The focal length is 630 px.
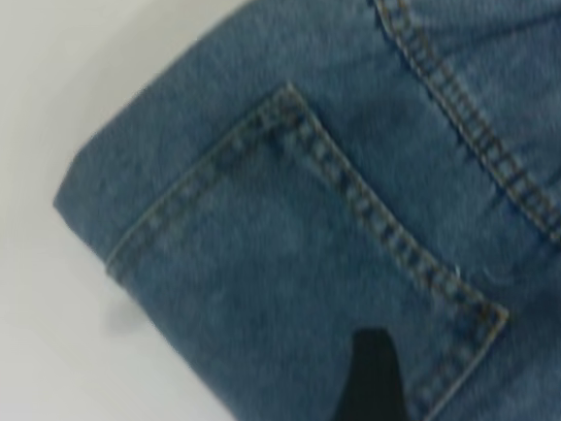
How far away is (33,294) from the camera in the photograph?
275 millimetres

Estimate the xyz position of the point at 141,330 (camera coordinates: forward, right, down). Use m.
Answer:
(0.273, -0.059, 0.052)

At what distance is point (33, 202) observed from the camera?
0.915 ft

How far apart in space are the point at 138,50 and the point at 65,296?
4.42 inches

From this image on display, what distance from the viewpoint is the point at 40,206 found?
27.9 centimetres

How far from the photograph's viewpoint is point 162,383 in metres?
0.270

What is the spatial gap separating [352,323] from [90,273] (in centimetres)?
11.6

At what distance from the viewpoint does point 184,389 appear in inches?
10.63

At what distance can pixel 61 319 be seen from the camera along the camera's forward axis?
27.4 centimetres

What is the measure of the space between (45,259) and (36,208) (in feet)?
0.073

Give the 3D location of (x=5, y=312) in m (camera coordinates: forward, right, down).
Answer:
(0.275, -0.117, 0.043)

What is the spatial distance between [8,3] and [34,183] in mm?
82

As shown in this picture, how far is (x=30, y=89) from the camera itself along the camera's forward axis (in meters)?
0.285

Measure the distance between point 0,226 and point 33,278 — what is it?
1.04 inches

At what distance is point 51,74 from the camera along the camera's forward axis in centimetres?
28.5

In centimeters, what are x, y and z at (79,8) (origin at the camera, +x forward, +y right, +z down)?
(28.9, -8.9, -8.9)

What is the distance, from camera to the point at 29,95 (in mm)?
284
